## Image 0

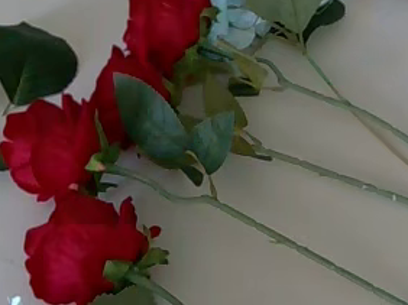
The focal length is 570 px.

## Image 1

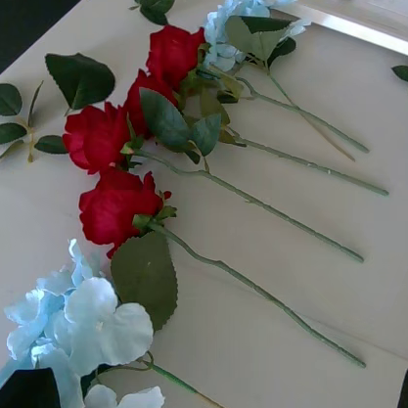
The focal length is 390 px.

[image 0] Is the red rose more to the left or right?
left
